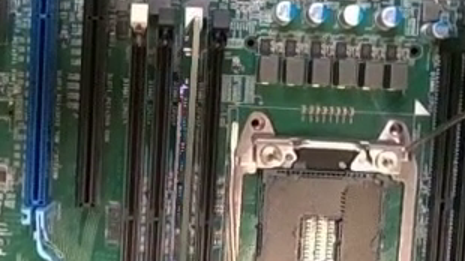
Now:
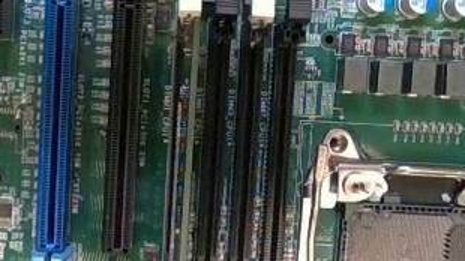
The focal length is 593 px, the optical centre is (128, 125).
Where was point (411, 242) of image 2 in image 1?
[315, 199]
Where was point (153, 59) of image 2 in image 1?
[115, 58]
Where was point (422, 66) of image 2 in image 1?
[319, 63]
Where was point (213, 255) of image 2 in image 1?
[162, 210]
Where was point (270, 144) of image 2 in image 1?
[205, 124]
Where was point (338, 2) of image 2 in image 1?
[257, 14]
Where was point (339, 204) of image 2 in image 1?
[259, 170]
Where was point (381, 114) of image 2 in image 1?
[291, 100]
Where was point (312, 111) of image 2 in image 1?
[238, 98]
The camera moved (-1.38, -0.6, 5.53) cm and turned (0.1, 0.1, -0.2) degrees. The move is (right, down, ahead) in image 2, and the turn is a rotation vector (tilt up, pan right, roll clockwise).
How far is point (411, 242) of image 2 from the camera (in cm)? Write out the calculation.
Match in image 1: (315, 199)
Lens distortion: small
Corrected for the turn = (315, 199) rotated by (-0.1, -0.1, 0.2) degrees = (314, 201)
Parallax in x = 314 - 411 = -97 px
Pixels from centre = 314 - 128 = 186 px
Depth = (focal length × move right - pixels from centre × move ahead) / parallax = (593 × (-1.38) - 186 × 5.53) / (-97) = (-818.34 - 1028.58) / (-97) = -1846.92 / (-97) = 19.0 cm
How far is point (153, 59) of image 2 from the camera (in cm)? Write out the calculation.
Match in image 1: (115, 58)
Lens distortion: small
Corrected for the turn = (115, 58) rotated by (-0.1, -0.1, 0.2) degrees = (114, 59)
Parallax in x = 114 - 153 = -39 px
Pixels from centre = 114 - 128 = -14 px
Depth = (focal length × move right - pixels from centre × move ahead) / parallax = (593 × (-1.38) - (-14) × 5.53) / (-39) = (-818.34 - (-77.42)) / (-39) = -740.92 / (-39) = 19.0 cm
